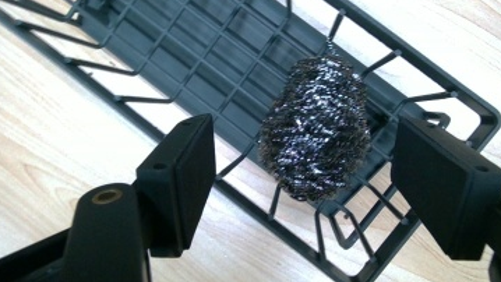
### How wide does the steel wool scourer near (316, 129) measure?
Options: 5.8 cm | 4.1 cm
5.8 cm

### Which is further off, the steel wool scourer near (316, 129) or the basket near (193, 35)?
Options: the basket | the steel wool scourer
the basket

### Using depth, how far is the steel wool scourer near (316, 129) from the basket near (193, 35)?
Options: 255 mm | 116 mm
116 mm

